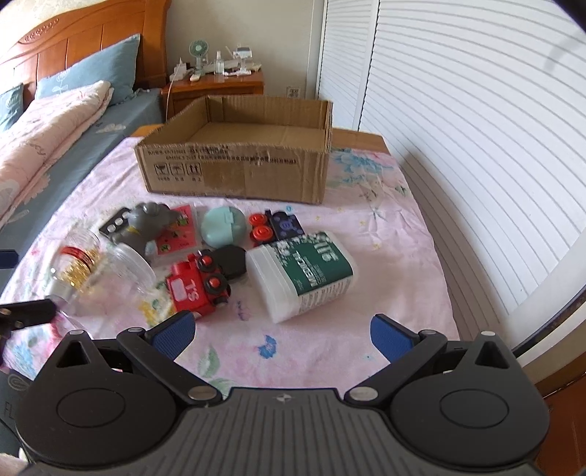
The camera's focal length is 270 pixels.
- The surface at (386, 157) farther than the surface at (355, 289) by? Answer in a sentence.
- My estimate is 19.0 cm.
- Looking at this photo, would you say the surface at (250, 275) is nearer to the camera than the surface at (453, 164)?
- yep
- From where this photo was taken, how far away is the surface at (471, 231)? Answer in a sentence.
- It's 39.0 cm away.
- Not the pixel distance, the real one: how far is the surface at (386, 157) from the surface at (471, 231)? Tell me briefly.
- Looks like 20.1 cm.
